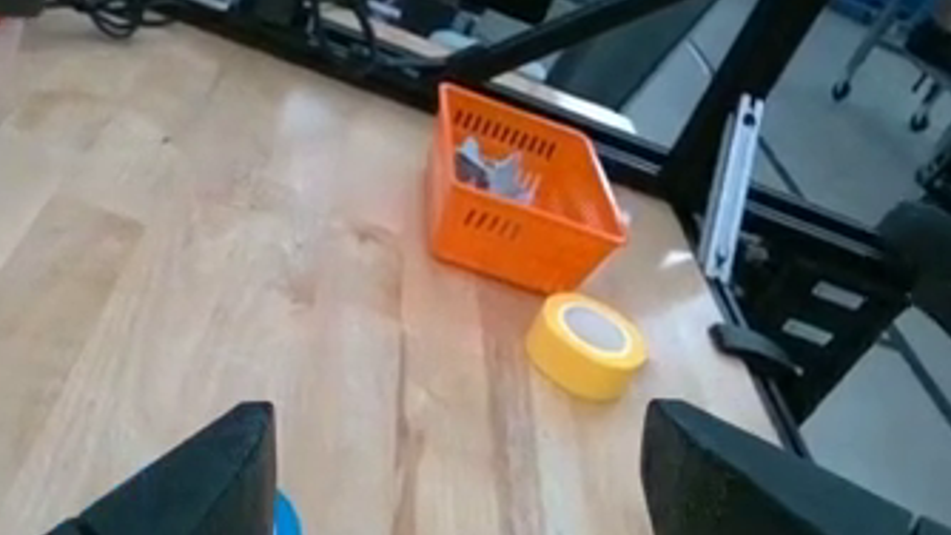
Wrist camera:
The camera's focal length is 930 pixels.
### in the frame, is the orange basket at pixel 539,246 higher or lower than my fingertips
Higher.

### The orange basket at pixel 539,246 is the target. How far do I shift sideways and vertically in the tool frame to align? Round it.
0.08 meters right, then 0.11 meters down.

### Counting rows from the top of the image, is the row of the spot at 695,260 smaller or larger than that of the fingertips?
Smaller.

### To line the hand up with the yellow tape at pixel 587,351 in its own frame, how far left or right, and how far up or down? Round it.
0.10 meters right, then 0.15 meters down.

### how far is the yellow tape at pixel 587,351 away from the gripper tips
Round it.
0.38 meters.

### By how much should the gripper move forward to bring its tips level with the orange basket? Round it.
0.40 meters.

